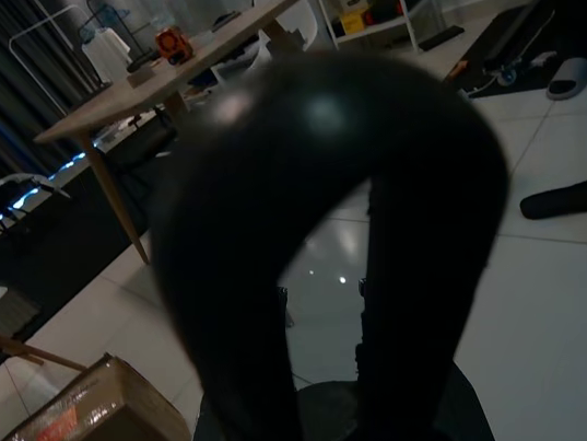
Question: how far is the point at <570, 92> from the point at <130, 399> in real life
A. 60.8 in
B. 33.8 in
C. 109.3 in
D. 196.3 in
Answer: A.

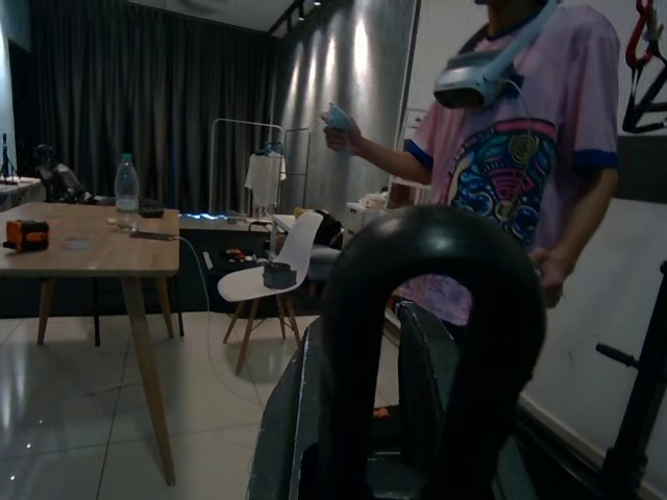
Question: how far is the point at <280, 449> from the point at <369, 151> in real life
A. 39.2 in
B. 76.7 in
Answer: A.

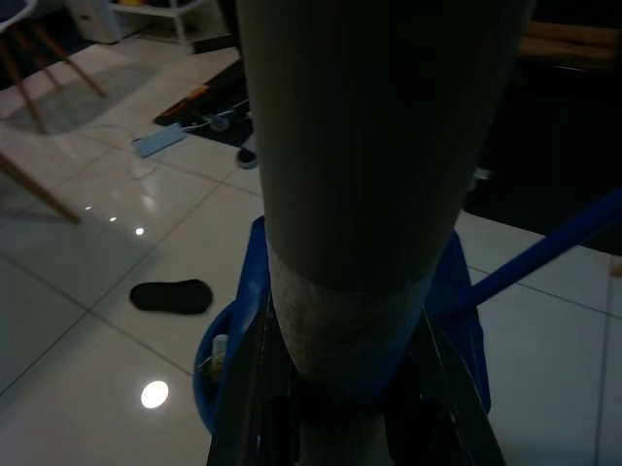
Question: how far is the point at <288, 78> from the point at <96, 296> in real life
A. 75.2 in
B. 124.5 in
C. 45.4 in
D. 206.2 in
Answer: C.

